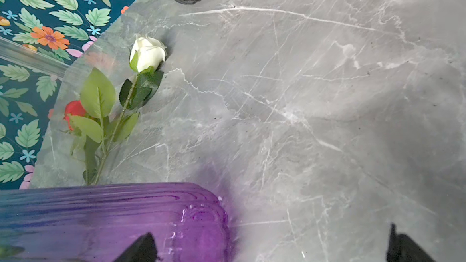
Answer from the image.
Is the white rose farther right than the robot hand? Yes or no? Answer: No
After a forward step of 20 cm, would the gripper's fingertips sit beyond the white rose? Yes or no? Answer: No
